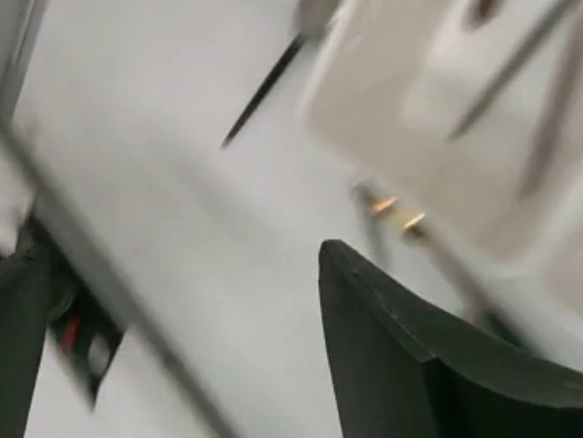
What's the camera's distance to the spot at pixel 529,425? About 5.6 cm
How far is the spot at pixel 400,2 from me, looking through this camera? About 35.5 cm
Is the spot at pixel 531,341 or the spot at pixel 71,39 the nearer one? The spot at pixel 531,341
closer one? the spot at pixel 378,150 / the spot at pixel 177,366 The spot at pixel 378,150
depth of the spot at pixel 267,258 About 51.4 cm
